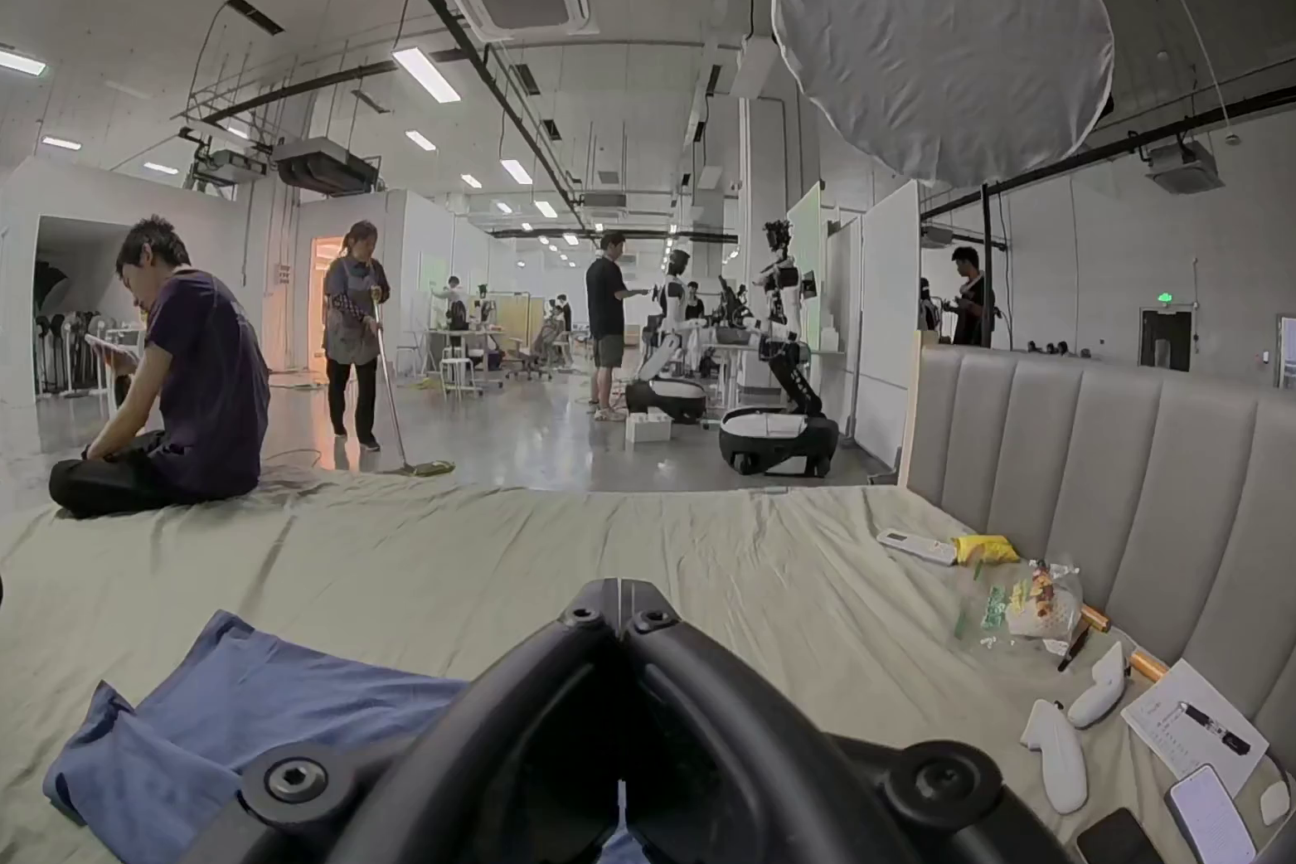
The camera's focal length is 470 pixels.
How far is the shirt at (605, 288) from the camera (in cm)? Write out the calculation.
Physical size: about 73.9 cm
Endpoints: (603, 256), (609, 335)
Size in pixels = sqrt((609 - 603)^2 + (335 - 256)^2) = 79 px
Distance = focal length * physical size / size in pixels = 470 * 73.9 / 79 = 439.7 cm
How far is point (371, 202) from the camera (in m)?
6.53
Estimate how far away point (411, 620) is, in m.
0.50
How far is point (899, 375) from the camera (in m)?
2.52
